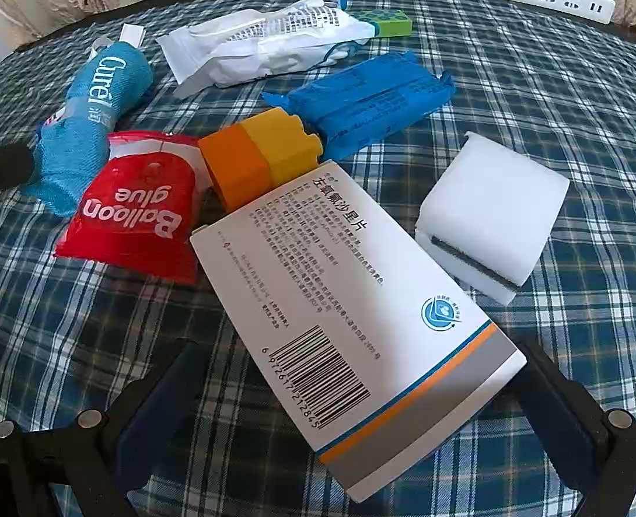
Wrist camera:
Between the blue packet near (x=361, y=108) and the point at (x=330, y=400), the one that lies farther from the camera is the blue packet near (x=361, y=108).
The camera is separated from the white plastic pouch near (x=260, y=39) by 0.177 m.
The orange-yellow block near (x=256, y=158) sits 0.125 m from the camera.
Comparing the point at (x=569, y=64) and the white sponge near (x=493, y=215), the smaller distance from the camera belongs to the white sponge near (x=493, y=215).
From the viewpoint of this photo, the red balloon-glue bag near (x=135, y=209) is 0.128 m away.
